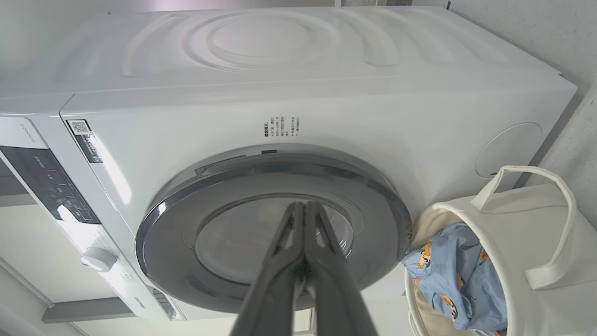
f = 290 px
The surface at (x=518, y=226) appears at a camera distance of 39.4 cm.
The distance between the lens and the surface at (x=596, y=323) is 33.9 cm.
From the lens, the surface at (x=81, y=13) is about 105.0 cm away.
The surface at (x=149, y=204) sits 46.5 cm from the camera.
The surface at (x=174, y=144) appears at a camera distance of 39.6 cm.
In this image, the surface at (x=158, y=222) is behind the surface at (x=531, y=276) by roughly 10.9 cm.
The distance of the surface at (x=531, y=276) from the surface at (x=596, y=323) is about 11.5 cm.
